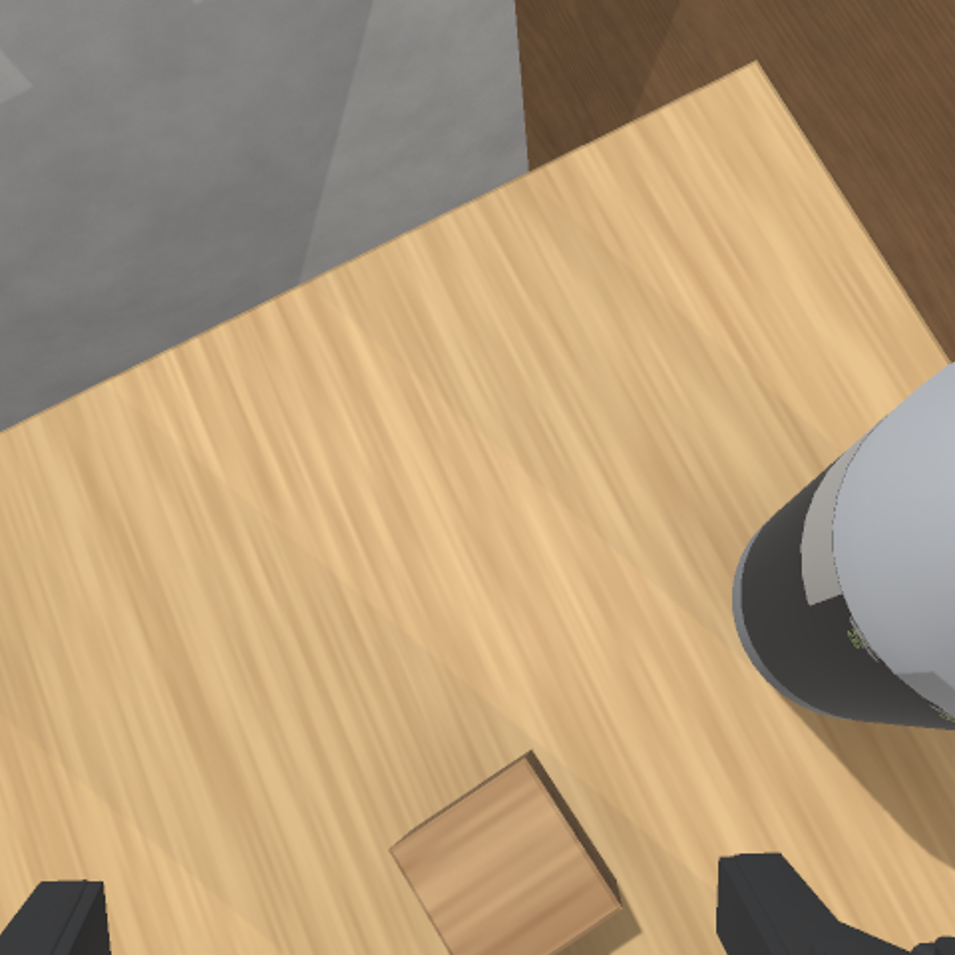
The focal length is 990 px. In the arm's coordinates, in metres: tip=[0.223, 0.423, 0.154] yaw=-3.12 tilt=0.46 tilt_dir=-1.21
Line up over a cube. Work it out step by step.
Cube: pixel (508, 868)
Spot straight below the gripper: (464, 837)
Gap right in the picture ≈ 0.011 m
Gap up in the picture ≈ -0.007 m
Picture right, in the arm's axes = (cos(yaw), sin(yaw)) = (cos(-3.12), sin(-3.12)) = (-1.000, -0.022)
Picture up, in the arm's axes = (-sin(yaw), cos(yaw)) = (0.022, -1.000)
Move = gap right × picture right + gap up × picture up = 0.011 × (-1.000, -0.022) + (-0.007) × (0.022, -1.000) = (-0.011, 0.007) m
New position = tip + move = (0.223, 0.423) + (-0.011, 0.007) = (0.212, 0.430) m
Length of the move = √((-0.011)² + 0.007²) = 0.013 m
Lined up to begin with (within 0.02 m)? 0.013 < 0.02, so yes
